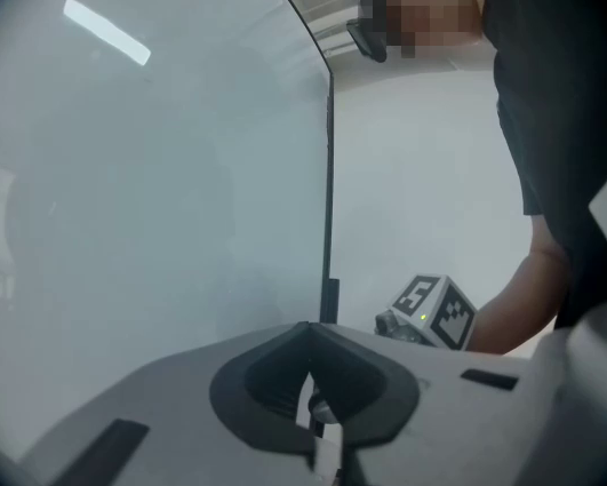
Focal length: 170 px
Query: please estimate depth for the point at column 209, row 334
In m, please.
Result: approx. 0.105 m
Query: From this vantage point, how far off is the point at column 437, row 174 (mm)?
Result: approx. 678 mm
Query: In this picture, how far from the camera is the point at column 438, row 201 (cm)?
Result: approx. 65.6 cm
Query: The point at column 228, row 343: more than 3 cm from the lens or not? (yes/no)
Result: yes
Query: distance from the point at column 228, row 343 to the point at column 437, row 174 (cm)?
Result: approx. 99.5 cm
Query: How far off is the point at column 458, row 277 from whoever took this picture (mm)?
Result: approx. 554 mm
